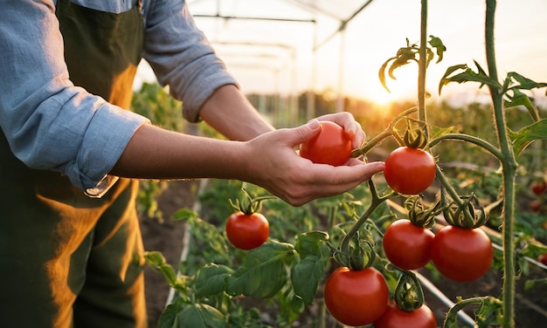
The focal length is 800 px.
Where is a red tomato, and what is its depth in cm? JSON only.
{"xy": [461, 253], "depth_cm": 97.8}
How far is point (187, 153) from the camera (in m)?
1.07
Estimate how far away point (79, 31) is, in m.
1.31
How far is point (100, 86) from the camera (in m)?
1.38
